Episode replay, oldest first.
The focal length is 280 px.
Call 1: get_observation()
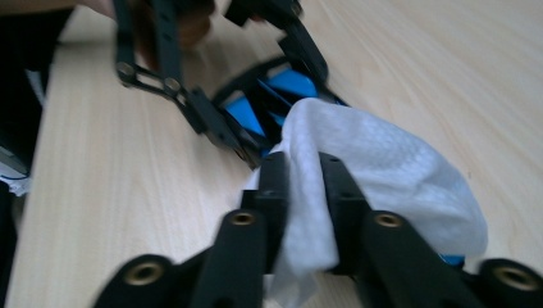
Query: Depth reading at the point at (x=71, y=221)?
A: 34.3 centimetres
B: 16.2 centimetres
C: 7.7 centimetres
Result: B: 16.2 centimetres
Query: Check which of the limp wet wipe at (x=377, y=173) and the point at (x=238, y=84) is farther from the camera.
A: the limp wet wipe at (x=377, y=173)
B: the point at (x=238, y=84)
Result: B: the point at (x=238, y=84)
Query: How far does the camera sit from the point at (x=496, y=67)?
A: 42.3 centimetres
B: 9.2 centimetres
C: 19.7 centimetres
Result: C: 19.7 centimetres
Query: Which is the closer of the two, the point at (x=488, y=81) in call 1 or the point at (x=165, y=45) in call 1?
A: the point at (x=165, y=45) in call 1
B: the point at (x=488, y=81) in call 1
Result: A: the point at (x=165, y=45) in call 1
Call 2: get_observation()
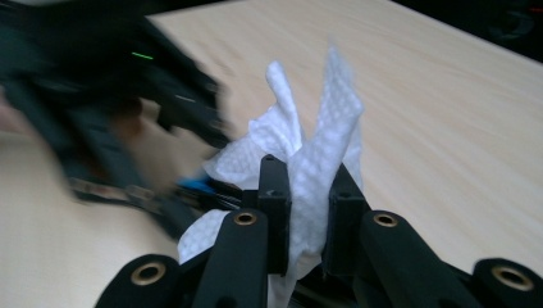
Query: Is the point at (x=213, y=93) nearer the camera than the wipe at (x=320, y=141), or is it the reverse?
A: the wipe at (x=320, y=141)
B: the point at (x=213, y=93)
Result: A: the wipe at (x=320, y=141)
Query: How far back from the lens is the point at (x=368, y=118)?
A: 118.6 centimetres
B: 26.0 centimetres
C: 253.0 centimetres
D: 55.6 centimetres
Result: B: 26.0 centimetres
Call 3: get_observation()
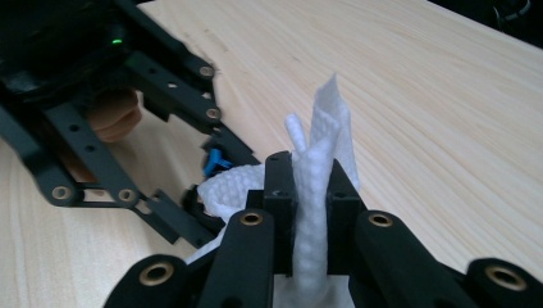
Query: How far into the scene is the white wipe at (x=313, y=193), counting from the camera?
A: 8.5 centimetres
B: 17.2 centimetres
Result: A: 8.5 centimetres
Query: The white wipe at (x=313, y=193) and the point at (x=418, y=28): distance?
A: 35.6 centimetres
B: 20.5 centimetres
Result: A: 35.6 centimetres
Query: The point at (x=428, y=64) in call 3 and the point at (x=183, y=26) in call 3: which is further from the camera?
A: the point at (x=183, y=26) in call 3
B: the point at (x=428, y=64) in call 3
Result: A: the point at (x=183, y=26) in call 3
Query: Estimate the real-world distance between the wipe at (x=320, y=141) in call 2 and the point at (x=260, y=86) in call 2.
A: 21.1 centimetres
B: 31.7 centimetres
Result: A: 21.1 centimetres
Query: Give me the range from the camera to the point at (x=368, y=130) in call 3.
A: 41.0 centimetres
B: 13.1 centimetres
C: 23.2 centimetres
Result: C: 23.2 centimetres
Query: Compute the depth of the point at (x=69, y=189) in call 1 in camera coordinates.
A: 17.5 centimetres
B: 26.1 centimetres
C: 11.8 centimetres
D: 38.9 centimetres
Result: A: 17.5 centimetres
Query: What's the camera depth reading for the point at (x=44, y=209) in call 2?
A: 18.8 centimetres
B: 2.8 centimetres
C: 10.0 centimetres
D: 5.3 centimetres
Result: A: 18.8 centimetres
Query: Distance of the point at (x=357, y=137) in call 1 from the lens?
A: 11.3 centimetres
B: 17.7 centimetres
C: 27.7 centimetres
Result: A: 11.3 centimetres
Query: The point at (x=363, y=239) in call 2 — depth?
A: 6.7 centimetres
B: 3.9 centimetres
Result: A: 6.7 centimetres
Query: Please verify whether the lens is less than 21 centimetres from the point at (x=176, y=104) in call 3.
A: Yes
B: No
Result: A: Yes
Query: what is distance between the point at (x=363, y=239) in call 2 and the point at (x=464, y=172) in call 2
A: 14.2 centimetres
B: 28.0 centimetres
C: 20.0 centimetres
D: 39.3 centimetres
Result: C: 20.0 centimetres
